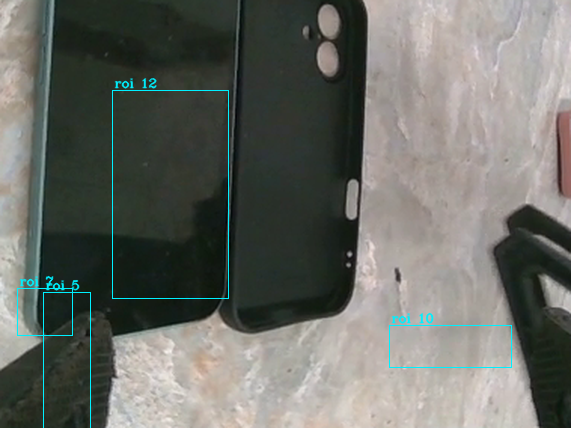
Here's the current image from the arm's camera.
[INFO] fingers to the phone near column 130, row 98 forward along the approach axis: 0.107 meters
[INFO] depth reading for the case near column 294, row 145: 0.257 meters
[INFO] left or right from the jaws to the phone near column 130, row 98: left
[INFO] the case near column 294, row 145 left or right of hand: left
